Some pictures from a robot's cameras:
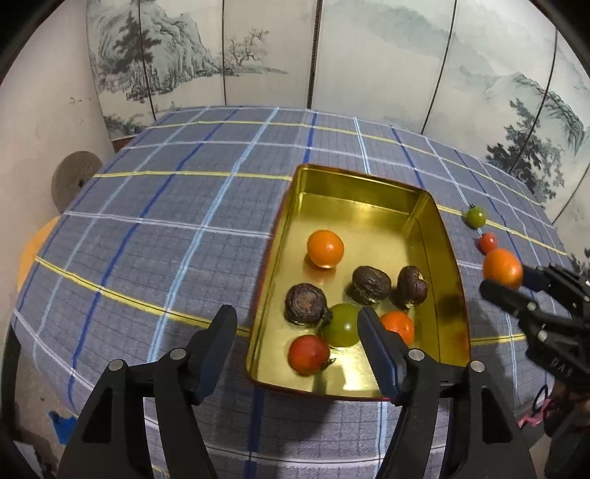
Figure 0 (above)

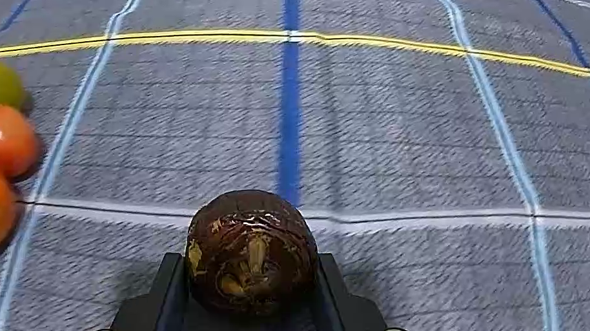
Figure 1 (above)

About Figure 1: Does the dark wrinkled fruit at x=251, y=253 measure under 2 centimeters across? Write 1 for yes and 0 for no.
0

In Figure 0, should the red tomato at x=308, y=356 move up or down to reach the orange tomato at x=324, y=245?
Up.

